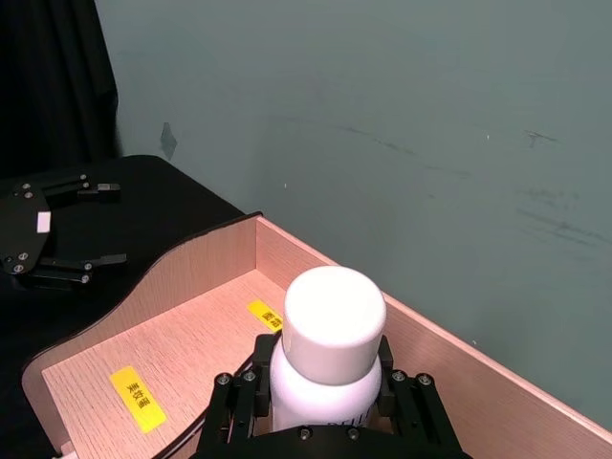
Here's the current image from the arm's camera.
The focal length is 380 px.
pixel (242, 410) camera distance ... 12 centimeters
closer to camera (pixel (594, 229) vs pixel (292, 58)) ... Pixel (594, 229)
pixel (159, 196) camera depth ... 63 centimeters
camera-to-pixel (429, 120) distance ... 34 centimeters
